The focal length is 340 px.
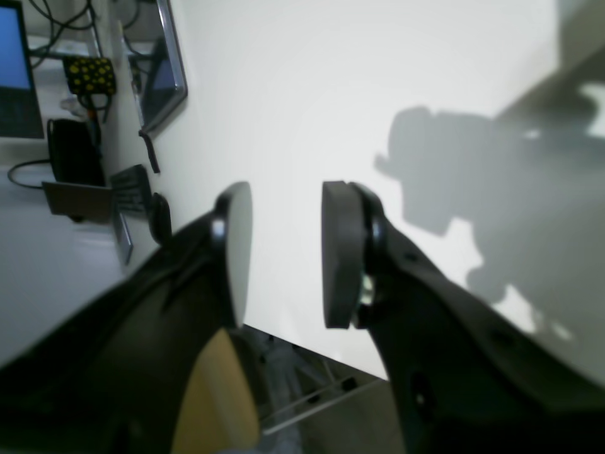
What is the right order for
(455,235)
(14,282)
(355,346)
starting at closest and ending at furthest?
1. (455,235)
2. (355,346)
3. (14,282)

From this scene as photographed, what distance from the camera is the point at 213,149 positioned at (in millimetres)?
457

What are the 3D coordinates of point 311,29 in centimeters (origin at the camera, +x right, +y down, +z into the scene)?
(0.6, -14.1, 24.6)

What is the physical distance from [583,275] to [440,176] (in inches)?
3.04

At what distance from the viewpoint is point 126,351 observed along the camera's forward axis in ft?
0.198

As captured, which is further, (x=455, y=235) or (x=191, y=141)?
(x=191, y=141)

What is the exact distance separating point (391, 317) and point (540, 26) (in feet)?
0.436

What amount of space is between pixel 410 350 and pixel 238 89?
1.127 feet

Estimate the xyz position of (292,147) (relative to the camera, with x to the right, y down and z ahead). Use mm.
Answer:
(-9, -69, 300)

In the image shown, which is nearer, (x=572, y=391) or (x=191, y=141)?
(x=572, y=391)

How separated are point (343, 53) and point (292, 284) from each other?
0.219 meters

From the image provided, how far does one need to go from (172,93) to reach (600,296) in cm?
52.4

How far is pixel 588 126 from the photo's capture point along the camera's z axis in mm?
129

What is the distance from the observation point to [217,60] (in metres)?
0.387

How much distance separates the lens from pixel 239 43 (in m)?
0.339

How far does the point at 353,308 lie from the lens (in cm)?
9.4

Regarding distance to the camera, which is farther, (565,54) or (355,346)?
(355,346)

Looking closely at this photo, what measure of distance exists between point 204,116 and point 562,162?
1.366 ft

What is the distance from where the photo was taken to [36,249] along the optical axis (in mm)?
1166

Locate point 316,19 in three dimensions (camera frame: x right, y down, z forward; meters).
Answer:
(0.009, -0.145, 0.240)

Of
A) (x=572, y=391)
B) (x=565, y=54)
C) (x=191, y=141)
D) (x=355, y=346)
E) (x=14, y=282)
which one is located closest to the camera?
(x=572, y=391)

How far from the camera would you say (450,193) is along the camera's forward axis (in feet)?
0.598

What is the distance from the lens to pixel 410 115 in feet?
0.635
